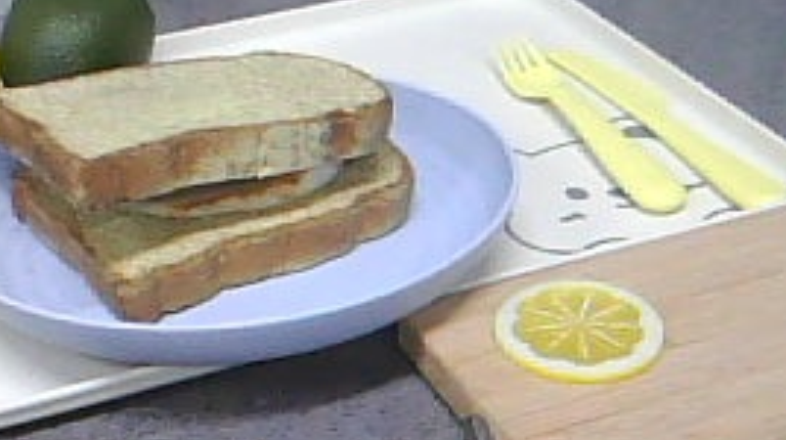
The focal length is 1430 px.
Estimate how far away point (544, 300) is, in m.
0.507
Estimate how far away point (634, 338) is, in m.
0.488
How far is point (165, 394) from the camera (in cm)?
50.7
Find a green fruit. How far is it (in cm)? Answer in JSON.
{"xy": [80, 16], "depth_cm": 62.8}
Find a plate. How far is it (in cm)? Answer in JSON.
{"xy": [48, 280], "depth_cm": 54.7}
